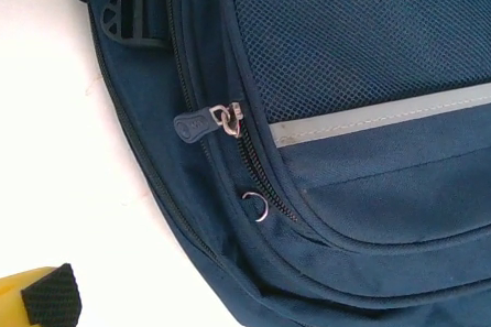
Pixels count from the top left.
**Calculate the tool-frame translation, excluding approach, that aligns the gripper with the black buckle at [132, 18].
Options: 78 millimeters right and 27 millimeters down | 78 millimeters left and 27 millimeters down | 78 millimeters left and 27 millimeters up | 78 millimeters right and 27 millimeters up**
78 millimeters left and 27 millimeters up

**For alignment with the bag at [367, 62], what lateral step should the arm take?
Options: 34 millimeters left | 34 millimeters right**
34 millimeters right

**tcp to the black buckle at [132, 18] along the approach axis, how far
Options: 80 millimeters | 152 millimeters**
152 millimeters

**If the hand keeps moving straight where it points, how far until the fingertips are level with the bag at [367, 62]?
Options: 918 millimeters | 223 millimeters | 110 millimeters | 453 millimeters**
110 millimeters

